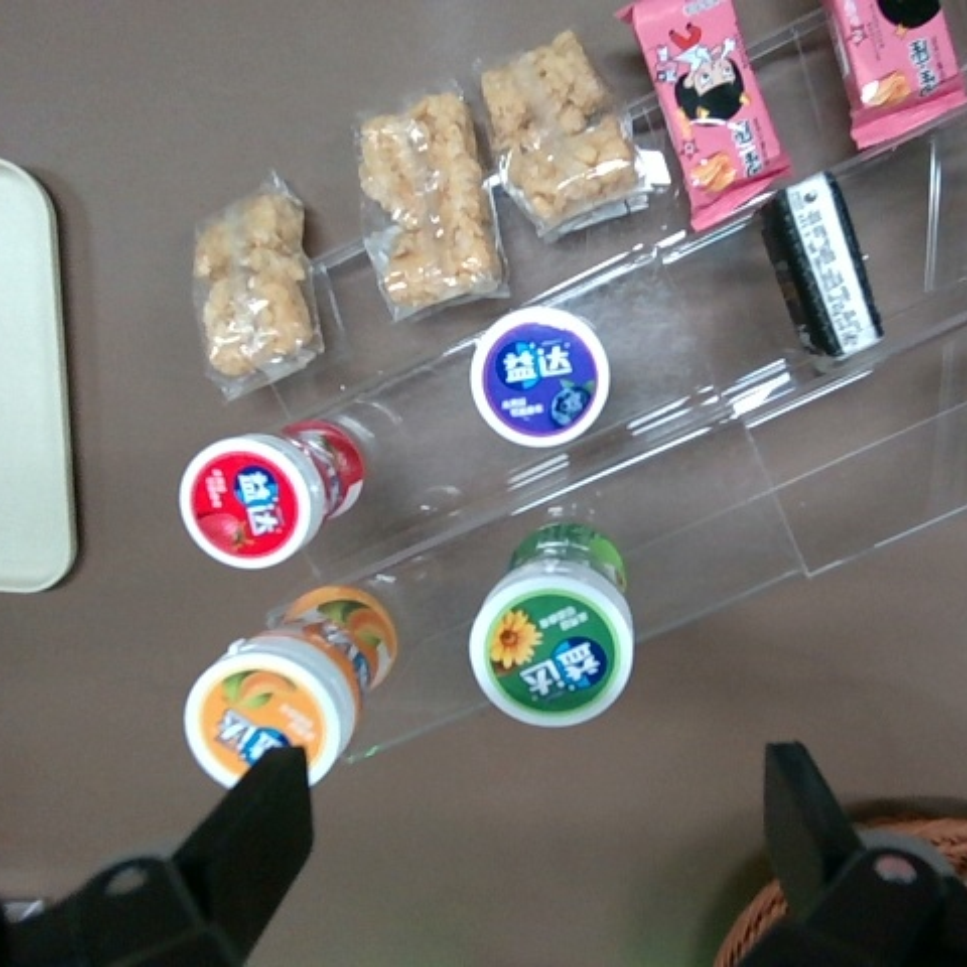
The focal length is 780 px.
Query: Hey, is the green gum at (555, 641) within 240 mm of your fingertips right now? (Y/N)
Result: Y
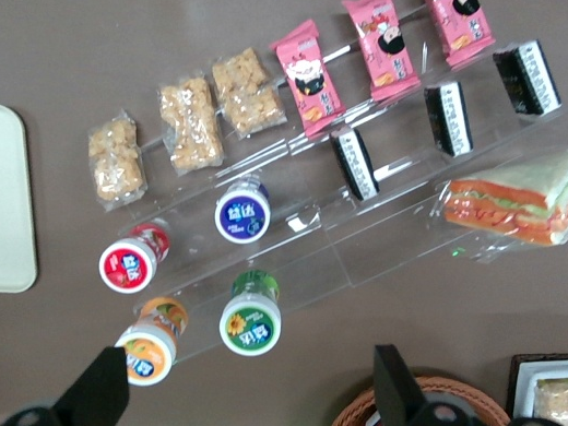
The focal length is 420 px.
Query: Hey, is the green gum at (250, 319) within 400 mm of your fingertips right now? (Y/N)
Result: Y
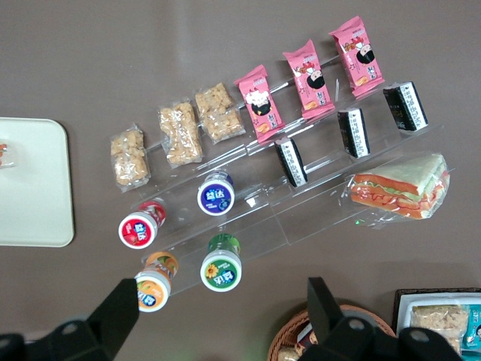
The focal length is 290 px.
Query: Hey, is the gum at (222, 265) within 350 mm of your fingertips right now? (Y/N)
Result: Y
